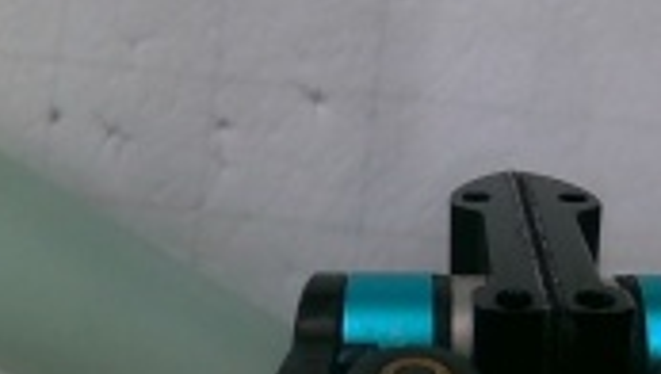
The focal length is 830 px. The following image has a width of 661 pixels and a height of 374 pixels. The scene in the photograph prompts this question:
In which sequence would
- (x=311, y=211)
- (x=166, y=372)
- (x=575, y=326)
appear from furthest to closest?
(x=311, y=211), (x=166, y=372), (x=575, y=326)

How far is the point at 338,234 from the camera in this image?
123 mm

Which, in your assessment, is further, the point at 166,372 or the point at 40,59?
the point at 40,59

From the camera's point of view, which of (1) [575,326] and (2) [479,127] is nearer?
(1) [575,326]

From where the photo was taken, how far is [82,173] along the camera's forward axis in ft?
0.421

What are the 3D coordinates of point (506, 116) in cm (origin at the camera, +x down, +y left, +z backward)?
(-1.0, -2.6, -12.1)

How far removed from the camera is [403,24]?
123mm

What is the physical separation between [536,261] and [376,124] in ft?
0.162

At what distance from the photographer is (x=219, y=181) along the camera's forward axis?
126mm

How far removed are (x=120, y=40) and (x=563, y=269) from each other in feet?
0.265

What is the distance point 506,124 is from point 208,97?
44 millimetres

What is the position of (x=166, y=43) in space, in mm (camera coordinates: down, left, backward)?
(-21, 24, -128)

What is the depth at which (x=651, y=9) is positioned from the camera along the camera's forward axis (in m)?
0.119

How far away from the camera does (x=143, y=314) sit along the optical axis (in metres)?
0.106

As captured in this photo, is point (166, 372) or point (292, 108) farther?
point (292, 108)

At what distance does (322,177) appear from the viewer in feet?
0.405

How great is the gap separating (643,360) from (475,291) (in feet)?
0.052

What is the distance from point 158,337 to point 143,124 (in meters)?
0.037

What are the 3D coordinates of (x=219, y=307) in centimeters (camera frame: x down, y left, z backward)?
(1.6, 1.5, -11.5)

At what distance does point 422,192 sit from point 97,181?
4.8 centimetres

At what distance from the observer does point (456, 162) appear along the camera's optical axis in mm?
121

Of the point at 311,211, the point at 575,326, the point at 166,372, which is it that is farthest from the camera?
the point at 311,211

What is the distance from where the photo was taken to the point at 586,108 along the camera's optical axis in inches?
4.69
